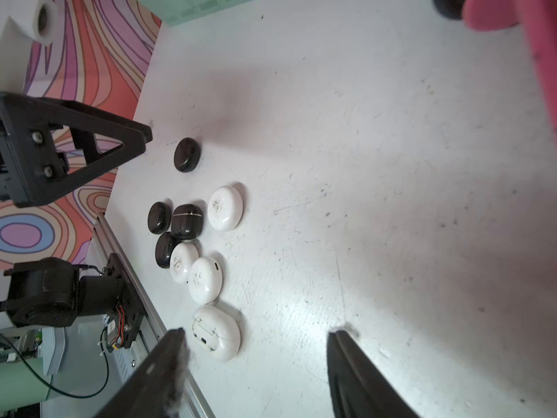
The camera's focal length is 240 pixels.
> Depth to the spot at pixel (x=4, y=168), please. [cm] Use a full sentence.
The estimated depth of the spot at pixel (x=4, y=168) from the camera is 15.1 cm.
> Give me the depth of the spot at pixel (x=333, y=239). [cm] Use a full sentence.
From the lens, the spot at pixel (x=333, y=239) is about 19.4 cm away.
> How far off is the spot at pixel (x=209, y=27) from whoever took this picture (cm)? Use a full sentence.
The spot at pixel (x=209, y=27) lies at roughly 39.9 cm from the camera.
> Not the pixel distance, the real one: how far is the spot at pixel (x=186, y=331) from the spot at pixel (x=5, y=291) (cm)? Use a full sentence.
The spot at pixel (x=186, y=331) and the spot at pixel (x=5, y=291) sit about 25.9 cm from each other.
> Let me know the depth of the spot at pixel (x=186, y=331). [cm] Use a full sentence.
The z-distance from the camera to the spot at pixel (x=186, y=331) is 28.8 cm.
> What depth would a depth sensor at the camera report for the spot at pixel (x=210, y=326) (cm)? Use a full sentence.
The spot at pixel (x=210, y=326) sits 23.1 cm from the camera.
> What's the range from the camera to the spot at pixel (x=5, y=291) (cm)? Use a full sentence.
In camera coordinates, the spot at pixel (x=5, y=291) has a depth of 29.4 cm.
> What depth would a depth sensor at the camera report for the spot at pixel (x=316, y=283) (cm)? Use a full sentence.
The range from the camera to the spot at pixel (x=316, y=283) is 19.7 cm.
